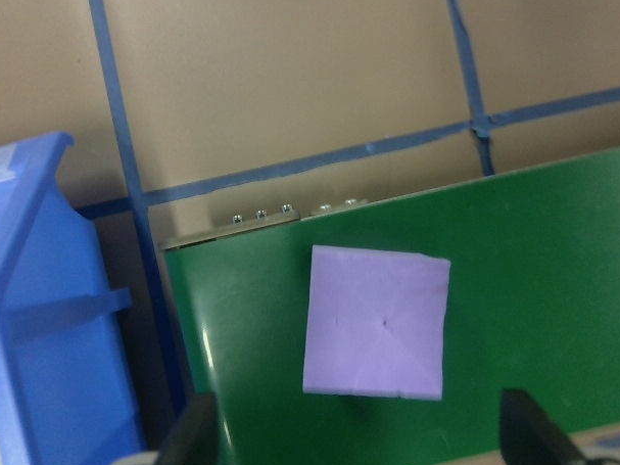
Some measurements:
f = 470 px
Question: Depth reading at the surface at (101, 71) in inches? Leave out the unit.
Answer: 13.3

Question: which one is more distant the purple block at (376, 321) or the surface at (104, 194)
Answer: surface at (104, 194)

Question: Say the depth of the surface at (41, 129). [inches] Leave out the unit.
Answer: 13.3

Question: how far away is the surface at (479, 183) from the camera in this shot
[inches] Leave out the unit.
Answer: 10.0

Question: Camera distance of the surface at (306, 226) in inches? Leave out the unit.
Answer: 10.1

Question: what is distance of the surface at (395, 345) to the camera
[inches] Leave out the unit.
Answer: 9.6

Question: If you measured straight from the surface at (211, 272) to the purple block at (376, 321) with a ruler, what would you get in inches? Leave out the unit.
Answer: 3.6

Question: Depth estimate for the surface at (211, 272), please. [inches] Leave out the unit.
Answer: 10.2

